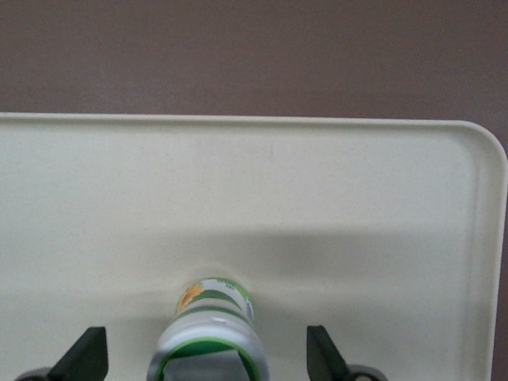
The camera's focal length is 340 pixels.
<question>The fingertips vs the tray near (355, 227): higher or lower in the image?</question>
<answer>lower</answer>
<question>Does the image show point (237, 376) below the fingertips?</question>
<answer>yes</answer>
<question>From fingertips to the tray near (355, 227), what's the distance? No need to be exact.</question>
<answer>13 cm</answer>
